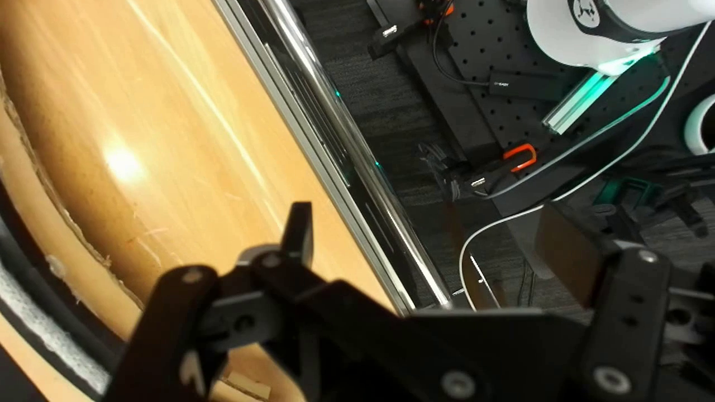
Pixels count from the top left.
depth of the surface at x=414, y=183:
134cm
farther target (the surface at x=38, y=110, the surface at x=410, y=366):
the surface at x=38, y=110
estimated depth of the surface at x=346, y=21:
122cm
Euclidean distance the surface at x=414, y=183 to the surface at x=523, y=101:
80cm
